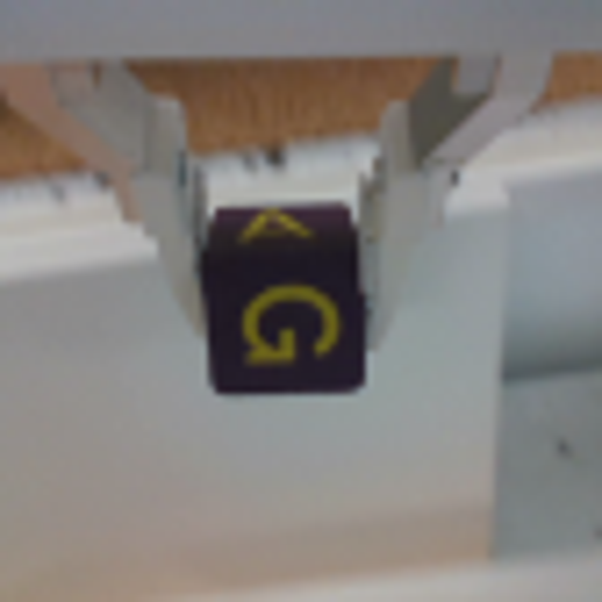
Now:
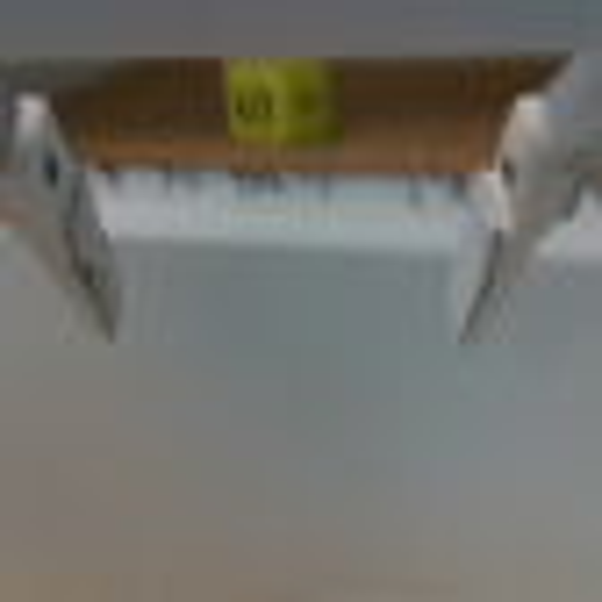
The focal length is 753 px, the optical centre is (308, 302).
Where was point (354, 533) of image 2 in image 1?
[118, 515]
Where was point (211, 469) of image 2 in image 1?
out of view
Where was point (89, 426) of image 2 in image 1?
out of view
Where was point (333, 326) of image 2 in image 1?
[16, 348]
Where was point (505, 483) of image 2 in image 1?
[241, 441]
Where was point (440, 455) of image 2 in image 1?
[172, 433]
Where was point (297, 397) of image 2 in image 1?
[9, 419]
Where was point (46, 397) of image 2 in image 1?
out of view
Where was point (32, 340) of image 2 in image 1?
out of view
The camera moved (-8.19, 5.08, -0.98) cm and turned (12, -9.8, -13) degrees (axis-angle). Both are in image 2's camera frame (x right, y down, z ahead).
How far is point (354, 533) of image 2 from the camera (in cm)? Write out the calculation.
In image 1: (118, 515)
Lens distortion: small
Corrected for the turn = (118, 515) rotated by (-12, 9.8, 13) degrees = (178, 649)
Shift in x = 178 - 354 = -176 px
Pixels from centre = 178 - 308 = -130 px
Depth = (focal length * move right - pixels from centre * move ahead) / shift = (753 * (-8.19) - (-130) * (-0.98)) / (-176) = (-6167.07 - 127.4) / (-176) = -6294.47 / (-176) = 35.8 cm
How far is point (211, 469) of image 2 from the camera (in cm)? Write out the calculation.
In image 1: out of view, so can't triangulate
Depth by eye ≈ 35.8 cm
